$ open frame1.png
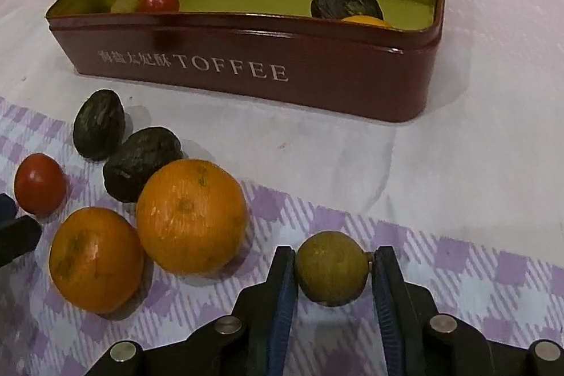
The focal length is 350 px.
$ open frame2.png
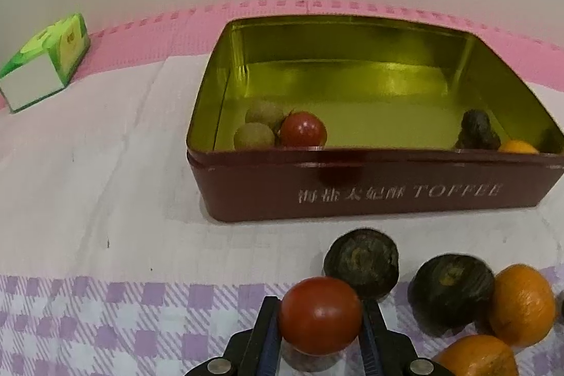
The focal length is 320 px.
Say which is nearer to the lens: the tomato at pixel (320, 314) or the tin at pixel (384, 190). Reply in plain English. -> Going with the tomato.
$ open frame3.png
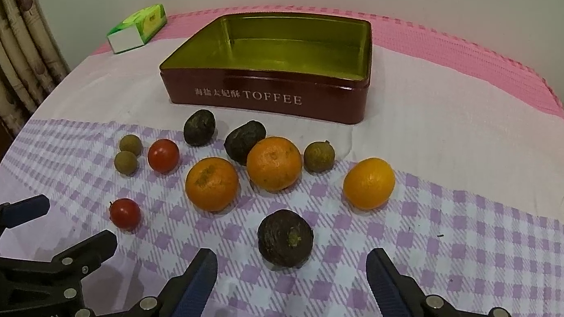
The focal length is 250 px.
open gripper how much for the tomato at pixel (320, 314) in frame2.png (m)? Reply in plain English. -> It measures about 0.029 m.
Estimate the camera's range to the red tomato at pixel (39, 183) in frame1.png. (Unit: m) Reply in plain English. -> Estimated at 0.127 m.
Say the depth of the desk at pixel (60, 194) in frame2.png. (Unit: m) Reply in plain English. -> It's roughly 0.176 m from the lens.
